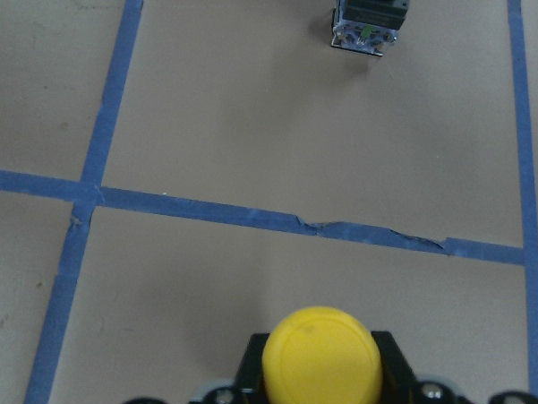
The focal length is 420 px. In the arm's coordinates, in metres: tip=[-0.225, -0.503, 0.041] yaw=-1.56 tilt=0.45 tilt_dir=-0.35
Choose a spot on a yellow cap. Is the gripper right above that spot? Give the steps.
Yellow cap: pixel (320, 356)
Spot straight below the gripper: (318, 357)
Error right in the picture ≈ -0.004 m
Error up in the picture ≈ 0.001 m
Picture right, in the arm's axes = (cos(yaw), sin(yaw)) = (cos(-1.56), sin(-1.56)) = (0.011, -1.000)
Picture up, in the arm's axes = (-sin(yaw), cos(yaw)) = (1.000, 0.011)
Move = error right × picture right + error up × picture up = -0.004 × (0.011, -1.000) + 0.001 × (1.000, 0.011) = (0.001, 0.004) m
Goal = tip + move = (-0.225, -0.503) + (0.001, 0.004) = (-0.224, -0.499) m
Distance to move = √(0.001² + 0.004²) = 0.004 m
Lined up (within 0.02 m)? 0.004 < 0.02, so yes
